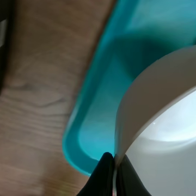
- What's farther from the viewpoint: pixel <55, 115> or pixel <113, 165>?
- Pixel <55, 115>
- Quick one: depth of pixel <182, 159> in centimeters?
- Roughly 13.9 centimeters
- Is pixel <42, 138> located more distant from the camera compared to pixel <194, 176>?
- Yes
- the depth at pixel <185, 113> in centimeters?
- Roughly 13.1 centimeters
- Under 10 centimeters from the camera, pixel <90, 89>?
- No
